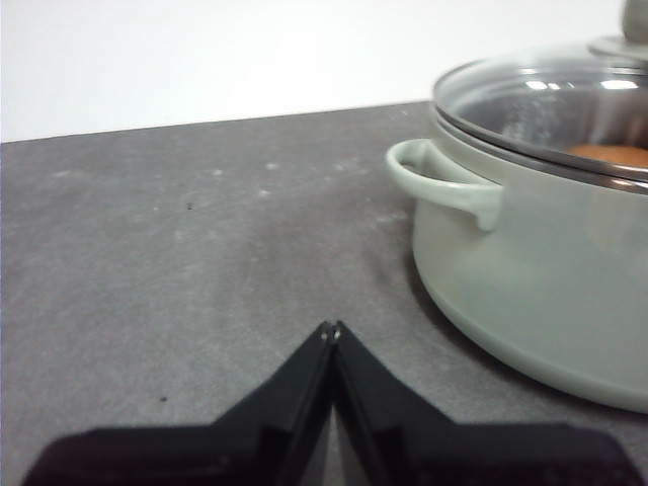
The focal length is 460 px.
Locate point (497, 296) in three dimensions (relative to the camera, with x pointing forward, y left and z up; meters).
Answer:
(0.241, -0.087, -0.028)

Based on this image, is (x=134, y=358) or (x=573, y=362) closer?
(x=573, y=362)

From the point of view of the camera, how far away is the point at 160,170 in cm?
55.5

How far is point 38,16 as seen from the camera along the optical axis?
608 mm

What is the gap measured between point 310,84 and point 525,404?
59.8cm

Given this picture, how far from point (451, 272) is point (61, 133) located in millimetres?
655

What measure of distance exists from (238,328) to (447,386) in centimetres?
14.1

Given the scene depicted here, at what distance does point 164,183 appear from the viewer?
1.713 feet

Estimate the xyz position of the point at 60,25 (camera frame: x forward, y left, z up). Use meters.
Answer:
(0.618, 0.364, 0.293)

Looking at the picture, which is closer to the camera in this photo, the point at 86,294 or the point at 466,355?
the point at 466,355

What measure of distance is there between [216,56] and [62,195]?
1.010ft

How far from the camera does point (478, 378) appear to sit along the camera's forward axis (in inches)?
10.70

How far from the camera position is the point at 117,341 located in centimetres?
30.9

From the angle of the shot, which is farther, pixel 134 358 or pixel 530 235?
pixel 134 358

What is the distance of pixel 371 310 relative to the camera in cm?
32.7

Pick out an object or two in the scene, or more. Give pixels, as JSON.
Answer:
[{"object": "orange-brown potato", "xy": [610, 154]}]

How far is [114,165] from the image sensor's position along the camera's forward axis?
1.882ft

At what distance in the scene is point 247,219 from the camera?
0.445 m
